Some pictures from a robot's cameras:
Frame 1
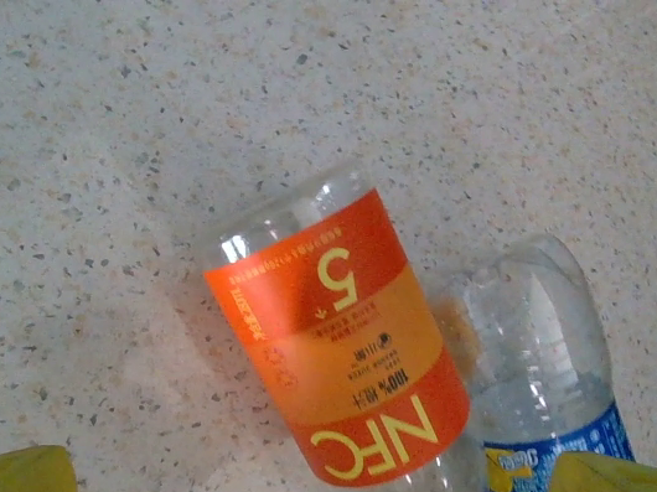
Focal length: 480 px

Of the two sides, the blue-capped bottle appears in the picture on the right.
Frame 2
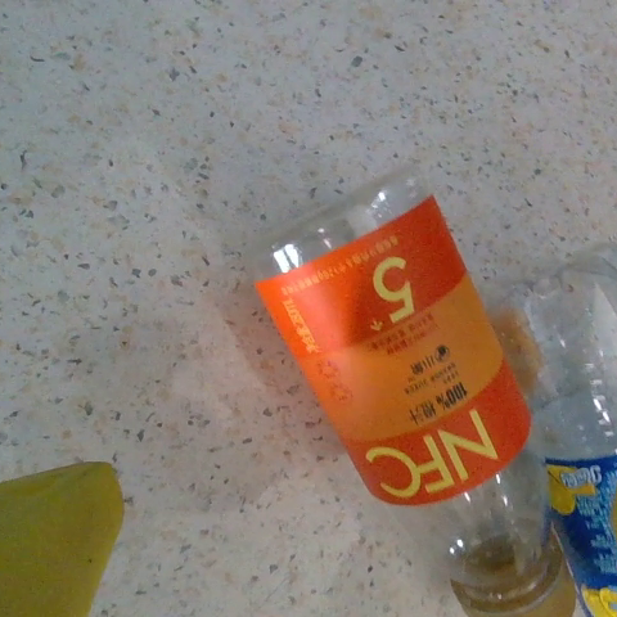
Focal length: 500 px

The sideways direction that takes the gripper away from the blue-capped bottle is left.
